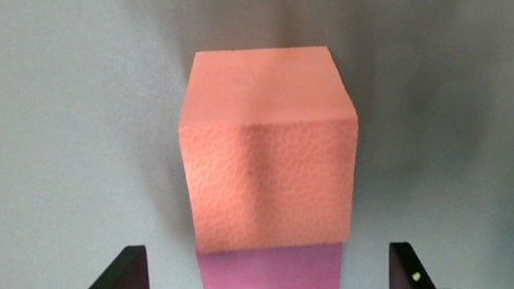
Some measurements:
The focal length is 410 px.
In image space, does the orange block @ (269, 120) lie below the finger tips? no
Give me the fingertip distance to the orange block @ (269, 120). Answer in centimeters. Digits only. 6.4
